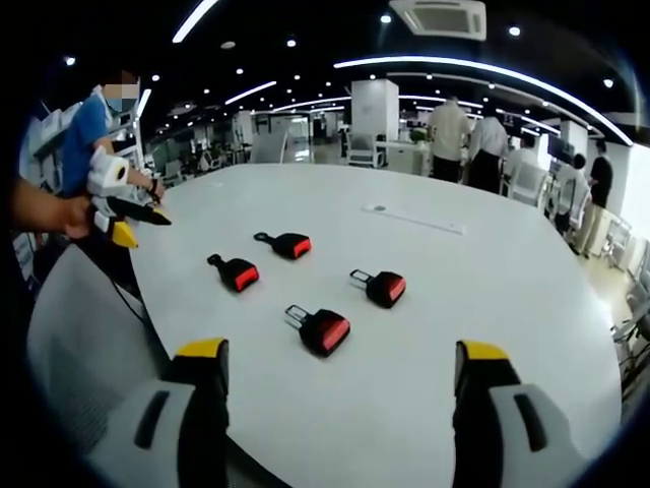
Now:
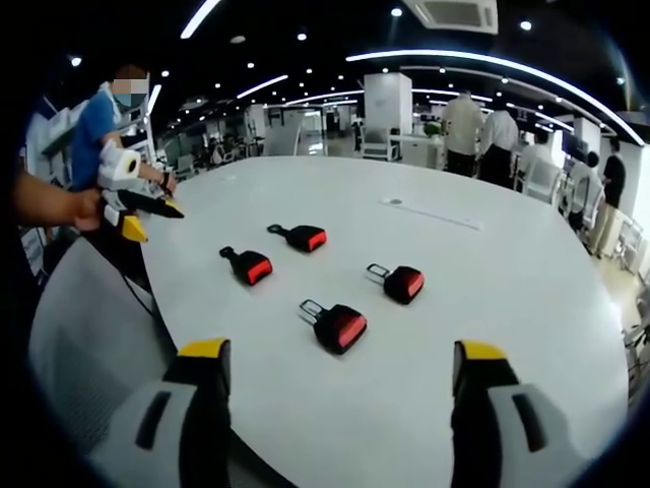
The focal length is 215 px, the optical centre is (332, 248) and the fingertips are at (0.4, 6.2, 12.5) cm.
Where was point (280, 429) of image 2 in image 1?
[271, 431]
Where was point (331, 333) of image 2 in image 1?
[316, 337]
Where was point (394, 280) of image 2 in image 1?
[376, 284]
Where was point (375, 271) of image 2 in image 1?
[358, 277]
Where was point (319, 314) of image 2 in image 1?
[304, 319]
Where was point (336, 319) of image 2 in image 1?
[320, 323]
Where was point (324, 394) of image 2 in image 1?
[311, 396]
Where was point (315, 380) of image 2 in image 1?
[302, 383]
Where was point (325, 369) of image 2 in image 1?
[312, 372]
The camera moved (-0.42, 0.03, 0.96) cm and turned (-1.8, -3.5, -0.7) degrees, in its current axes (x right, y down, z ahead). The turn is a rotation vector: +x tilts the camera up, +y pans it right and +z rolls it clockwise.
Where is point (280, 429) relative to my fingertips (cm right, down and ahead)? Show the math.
Same point in image 1: (271, 431)
Lens distortion: too large to triangulate
Estimated depth ≈ 14.4 cm
Right of the camera ≈ -4.9 cm
Down from the camera ≈ 17.2 cm
From the fingertips = (right, down, depth) − fingertips = (-4.9, 17.2, 14.4) − (0.4, 6.2, 12.5) = (-5.3, 11.0, 1.9) cm
Between the fingers? no
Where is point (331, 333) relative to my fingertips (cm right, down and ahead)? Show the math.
Same point in image 1: (316, 337)
Lens distortion: small
Without the rotation = (316, 337) rotated by (1.8, 3.5, 0.7) degrees = (328, 329)
Shift in y = 329 − 333 = -4 px, too small to triangulate
Estimated depth ≈ 21.7 cm
Right of the camera ≈ -0.1 cm
Down from the camera ≈ 9.1 cm
From the fingertips = (right, down, depth) − fingertips = (-0.1, 9.1, 21.7) − (0.4, 6.2, 12.5) = (-0.5, 2.9, 9.2) cm
Between the fingers? no
